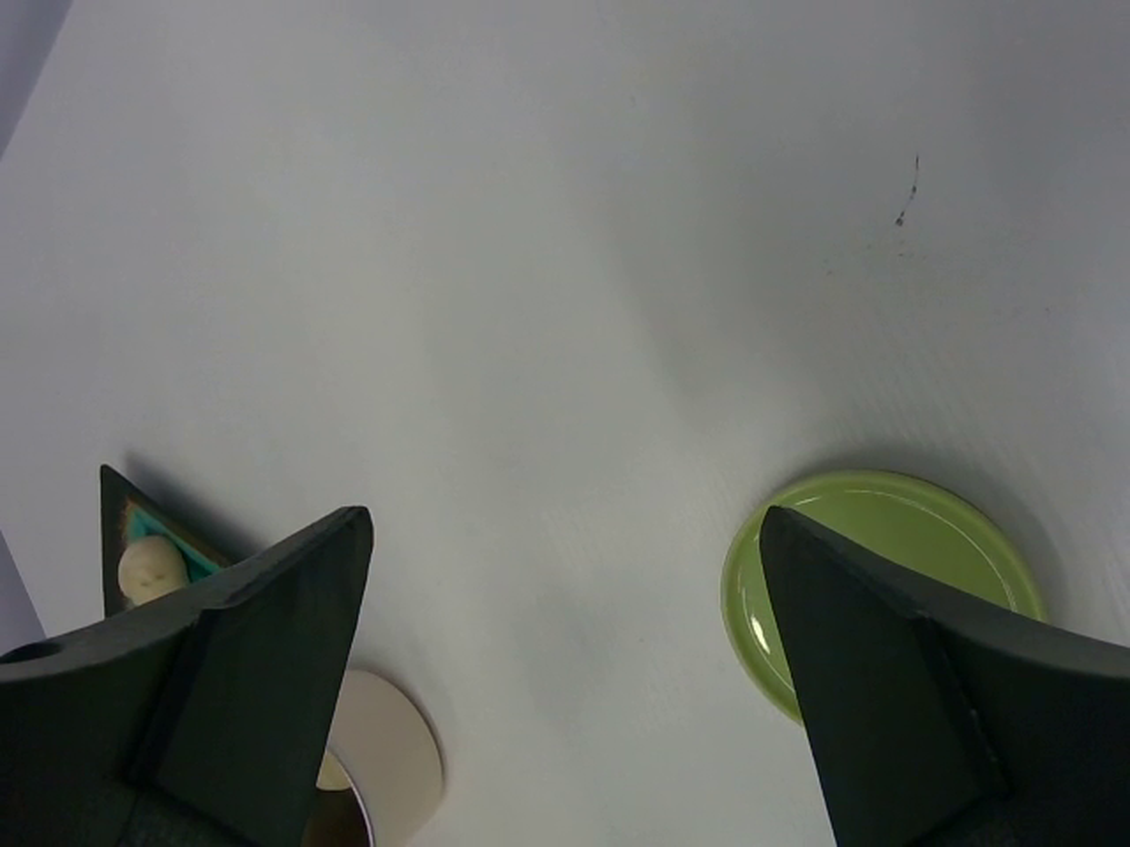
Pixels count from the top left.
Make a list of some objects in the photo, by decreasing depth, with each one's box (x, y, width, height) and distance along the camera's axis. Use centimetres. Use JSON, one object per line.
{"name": "beige ball", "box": [118, 536, 71, 69], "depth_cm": 51.7}
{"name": "green plate", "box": [722, 471, 323, 251], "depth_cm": 24.8}

